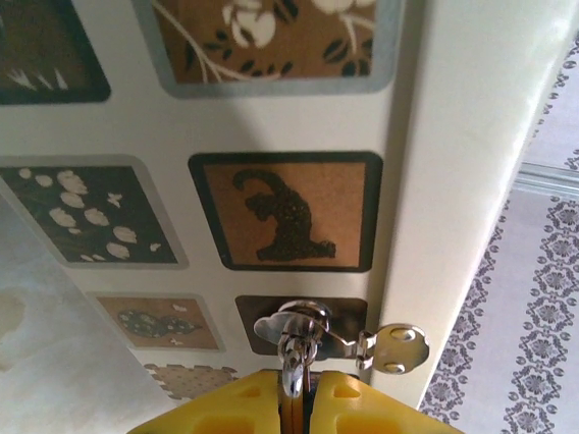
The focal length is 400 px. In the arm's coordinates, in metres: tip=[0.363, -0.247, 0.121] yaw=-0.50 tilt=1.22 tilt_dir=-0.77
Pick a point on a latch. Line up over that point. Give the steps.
Latch: at (302, 330)
Going straight down, the gripper lands at: (167, 347)
Offset right in the picture ~ 0.003 m
Offset up in the picture ~ 0.020 m
Picture right, in the arm's axes = (cos(yaw), sin(yaw)) = (cos(-0.50), sin(-0.50)) = (0.878, -0.479)
Picture up, in the arm's axes = (-sin(yaw), cos(yaw)) = (0.479, 0.878)
Move = offset right * picture right + offset up * picture up = 0.003 * (0.878, -0.479) + 0.020 * (0.479, 0.878) = (0.012, 0.016) m
Target = tip + move = (0.363, -0.247) + (0.012, 0.016) = (0.375, -0.231) m
Distance to move = sqrt(0.012**2 + 0.016**2) = 0.02000 m
Lined up before the move (within 0.02 m)? 0.02000 >= 0.02, so no
